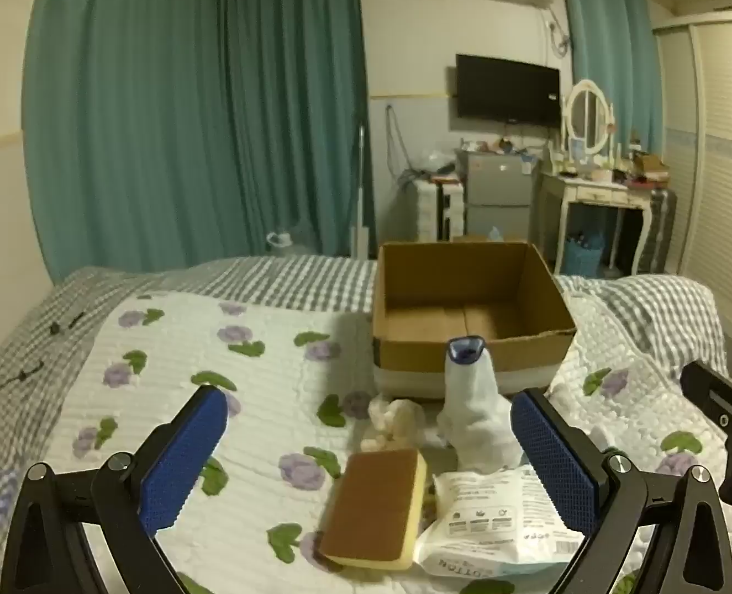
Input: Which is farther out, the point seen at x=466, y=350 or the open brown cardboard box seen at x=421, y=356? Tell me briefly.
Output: The open brown cardboard box, I'd say.
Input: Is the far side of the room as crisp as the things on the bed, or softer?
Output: The far side of the room looks a little softer and dimmer than the things on the bed.
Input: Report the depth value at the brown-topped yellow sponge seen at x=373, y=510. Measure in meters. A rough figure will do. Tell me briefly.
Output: About 0.2 m from the camera.
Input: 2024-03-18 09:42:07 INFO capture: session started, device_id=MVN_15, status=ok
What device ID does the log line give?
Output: The log line gives the device ID as MVN_15.
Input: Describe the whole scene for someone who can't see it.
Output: The view is over a bed with a white quilt patterned with purple flowers and green leaves, where several household items and an open container sit between two gripper fingers with blue pads. Behind the bed are teal curtains, a small fridge, a wall-mounted screen and a white dressing table with an oval mirror.
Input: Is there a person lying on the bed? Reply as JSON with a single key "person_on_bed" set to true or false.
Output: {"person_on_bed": false}
